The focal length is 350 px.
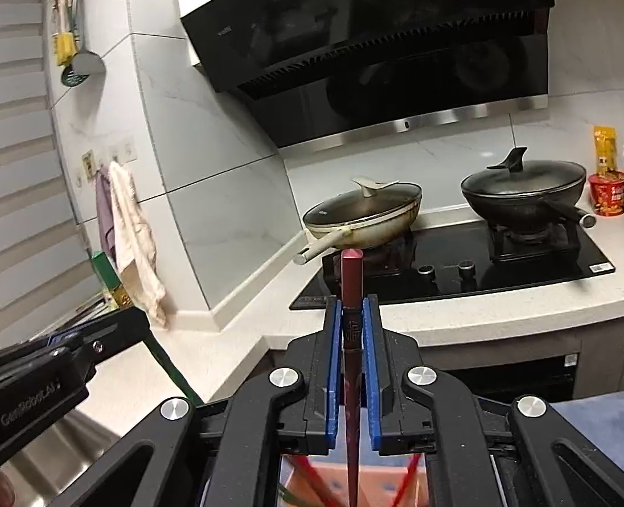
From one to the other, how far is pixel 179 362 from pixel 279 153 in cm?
76.9

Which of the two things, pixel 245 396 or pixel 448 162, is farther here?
pixel 448 162

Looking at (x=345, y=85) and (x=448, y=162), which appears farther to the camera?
(x=448, y=162)

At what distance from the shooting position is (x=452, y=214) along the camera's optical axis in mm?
1069

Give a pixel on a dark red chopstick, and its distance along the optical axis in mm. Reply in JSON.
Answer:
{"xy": [351, 288], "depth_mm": 120}

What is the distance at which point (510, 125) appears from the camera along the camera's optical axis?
908 millimetres

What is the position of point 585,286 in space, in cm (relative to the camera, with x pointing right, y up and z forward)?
(52.8, -7.9, 53.9)

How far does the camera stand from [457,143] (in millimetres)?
998

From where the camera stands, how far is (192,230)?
0.82 meters

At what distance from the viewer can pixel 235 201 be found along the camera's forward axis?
0.98 meters

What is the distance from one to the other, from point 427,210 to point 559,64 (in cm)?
66.7

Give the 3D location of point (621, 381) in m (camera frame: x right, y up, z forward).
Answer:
(0.665, -0.311, 0.517)

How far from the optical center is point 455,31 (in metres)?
0.69

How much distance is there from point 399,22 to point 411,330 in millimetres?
654

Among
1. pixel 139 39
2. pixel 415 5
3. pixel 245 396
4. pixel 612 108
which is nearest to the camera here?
pixel 245 396

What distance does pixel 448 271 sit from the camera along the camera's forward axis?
789mm

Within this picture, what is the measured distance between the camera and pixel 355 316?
0.12 metres

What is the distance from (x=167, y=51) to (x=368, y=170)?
0.74 metres
